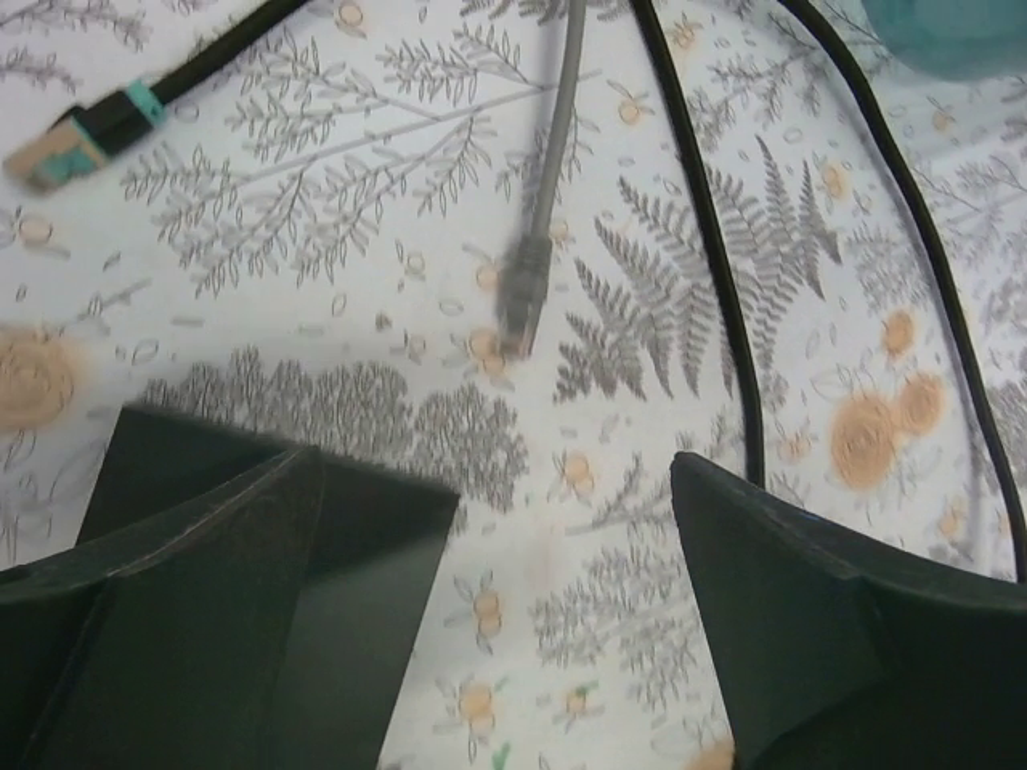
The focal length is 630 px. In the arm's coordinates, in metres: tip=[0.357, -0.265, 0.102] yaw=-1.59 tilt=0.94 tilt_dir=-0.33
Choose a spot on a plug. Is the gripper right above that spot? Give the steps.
Plug: at (87, 137)
Where the gripper would land: (412, 442)
Offset right in the image: about -0.096 m
Offset up in the image: about 0.086 m
Image right, in the arm's axes = (cos(yaw), sin(yaw)) = (cos(-1.59), sin(-1.59)) = (-0.019, -1.000)
Image up, in the arm's axes = (-sin(yaw), cos(yaw)) = (1.000, -0.019)
Move = offset right * image right + offset up * image up = -0.096 * (-0.019, -1.000) + 0.086 * (1.000, -0.019) = (0.088, 0.094) m
Target = tip + move = (0.357, -0.265) + (0.088, 0.094) = (0.445, -0.171) m
Distance to move = sqrt(0.088^2 + 0.094^2) = 0.129 m
Lined up (within 0.02 m)? 0.129 >= 0.02, so no
